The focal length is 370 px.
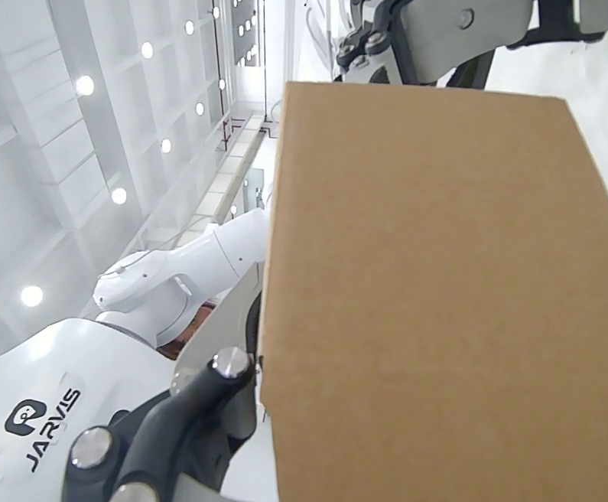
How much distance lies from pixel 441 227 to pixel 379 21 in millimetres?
119

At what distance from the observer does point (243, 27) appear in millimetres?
6763

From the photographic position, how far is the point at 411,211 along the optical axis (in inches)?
2.99

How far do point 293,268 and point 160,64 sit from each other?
6841 mm

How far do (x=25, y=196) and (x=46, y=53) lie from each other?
5.608 ft

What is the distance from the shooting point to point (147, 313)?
1.629ft

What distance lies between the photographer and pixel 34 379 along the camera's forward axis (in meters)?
0.320

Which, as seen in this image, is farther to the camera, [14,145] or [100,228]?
[100,228]

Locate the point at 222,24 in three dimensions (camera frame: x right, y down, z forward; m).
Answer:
(-1.584, -4.348, 6.786)

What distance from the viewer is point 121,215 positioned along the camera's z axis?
5457 mm

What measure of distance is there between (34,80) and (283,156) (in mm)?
5313

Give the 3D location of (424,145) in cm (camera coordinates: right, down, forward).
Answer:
(2.8, -2.5, 8.7)

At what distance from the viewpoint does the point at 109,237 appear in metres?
5.261

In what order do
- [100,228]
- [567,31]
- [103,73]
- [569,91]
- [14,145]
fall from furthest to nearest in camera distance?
[100,228]
[103,73]
[14,145]
[569,91]
[567,31]

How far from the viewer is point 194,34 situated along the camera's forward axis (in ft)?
20.949

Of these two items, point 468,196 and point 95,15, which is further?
point 95,15

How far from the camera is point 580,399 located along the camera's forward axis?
0.056m

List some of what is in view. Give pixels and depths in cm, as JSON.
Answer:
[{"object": "carton", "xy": [458, 369], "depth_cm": 5.8}]
